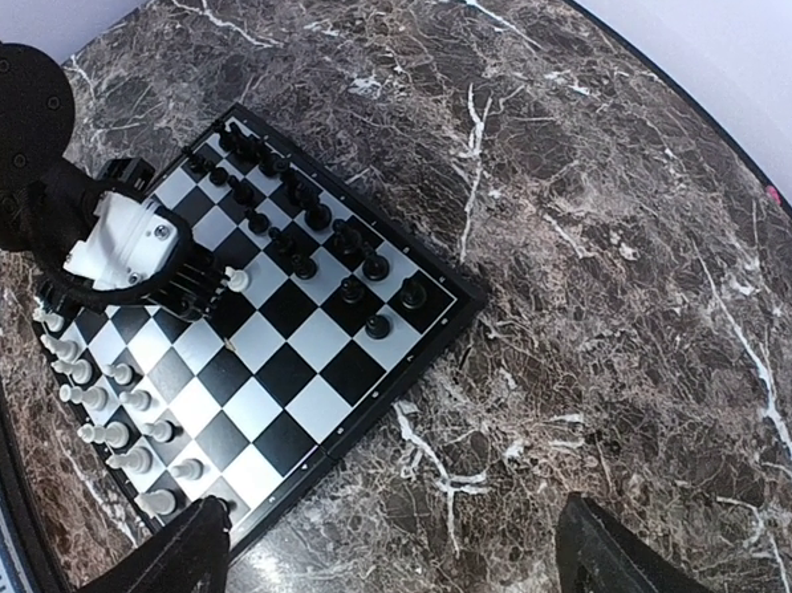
<question>What depth would a depth sensor at the camera report for the small square black-and-white checkerboard @ (272, 384)? Answer in a sentence.</question>
<answer>The small square black-and-white checkerboard @ (272, 384) has a depth from the camera of 11.3 inches.</answer>
<question>Relative to the gripper, is the small square black-and-white checkerboard @ (272, 384) on the left?</question>
<answer>Yes.</answer>
<question>how far do the fingers have to go forward to get to the white pawn @ (135, 459)
Answer in a sentence.</question>
<answer>The fingertips would draw even with the white pawn @ (135, 459) after a forward move of 5.3 inches.</answer>
<question>Looking at this frame, should the TCP go left to align with the white pawn @ (135, 459)?</question>
<answer>Yes.</answer>
